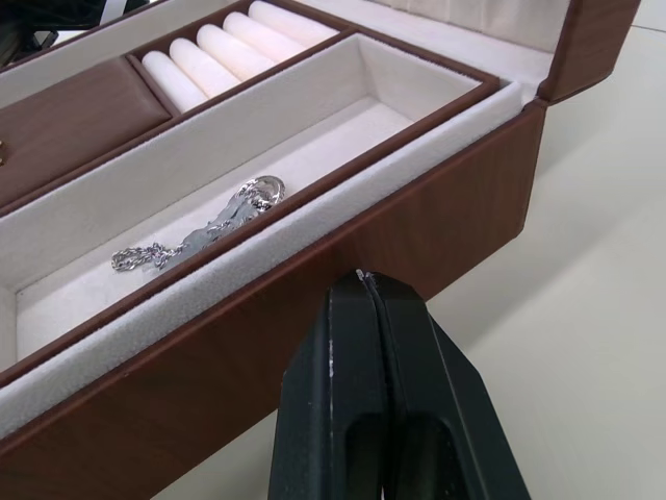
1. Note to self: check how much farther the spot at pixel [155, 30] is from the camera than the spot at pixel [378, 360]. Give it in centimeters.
roughly 14.7 cm
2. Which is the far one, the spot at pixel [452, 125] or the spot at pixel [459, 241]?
the spot at pixel [459, 241]
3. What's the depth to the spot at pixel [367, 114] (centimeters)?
roughly 15.7 cm
